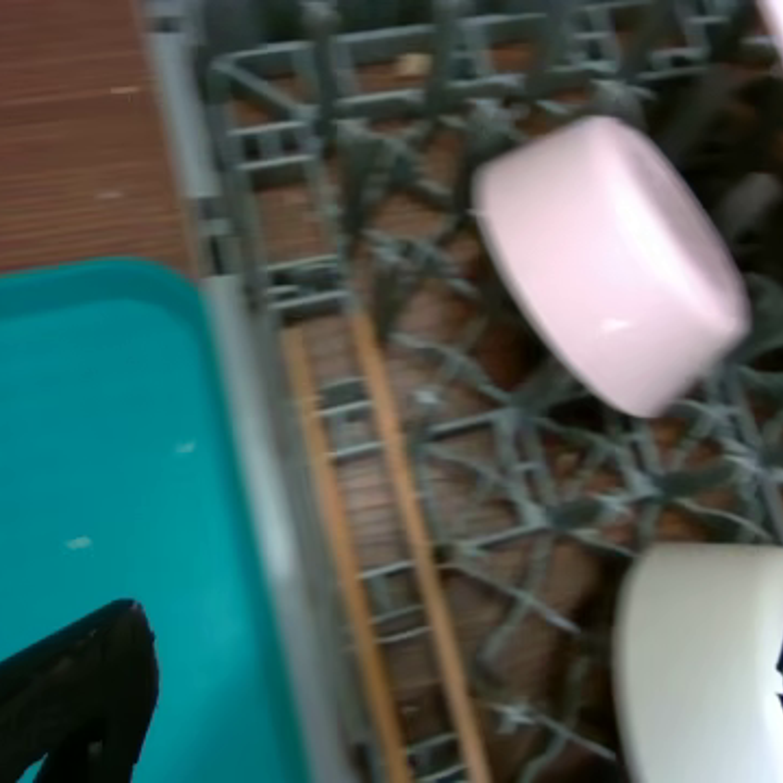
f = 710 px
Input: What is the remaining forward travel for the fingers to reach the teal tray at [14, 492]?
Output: 17.6 cm.
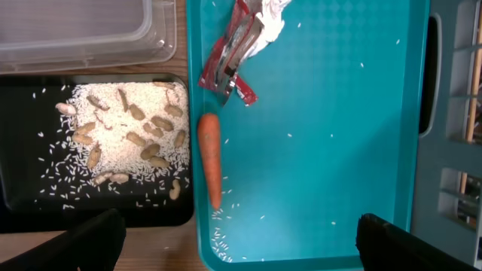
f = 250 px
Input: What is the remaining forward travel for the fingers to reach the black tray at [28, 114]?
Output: 21.7 cm.
